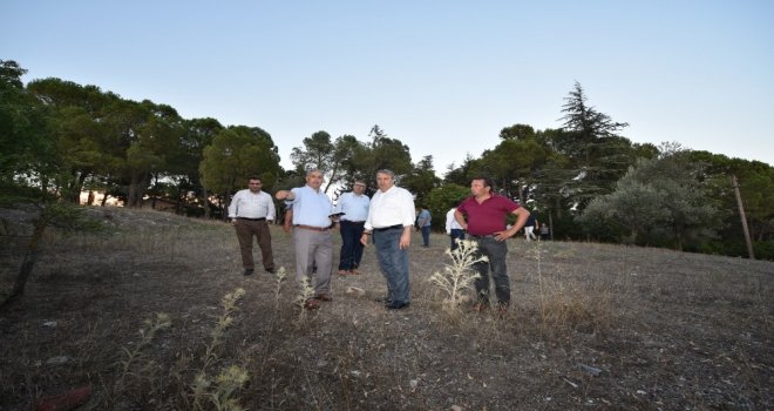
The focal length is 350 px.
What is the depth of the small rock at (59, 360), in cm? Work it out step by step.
Edge pixels: (46, 363), (71, 358)
Real size: about 20.2 cm
Size in the image = sqrt((71 - 46)^2 + (363 - 358)^2) = 25 px
Distance from the camera = focal length * real size / size in the image = 350 * 20.2 / 25 = 282.8 cm
